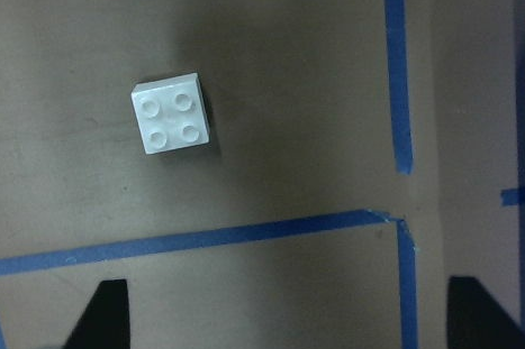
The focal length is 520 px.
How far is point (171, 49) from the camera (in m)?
0.262
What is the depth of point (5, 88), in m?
0.261
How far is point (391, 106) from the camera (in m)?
0.275
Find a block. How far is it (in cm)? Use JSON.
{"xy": [169, 106], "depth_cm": 24.9}
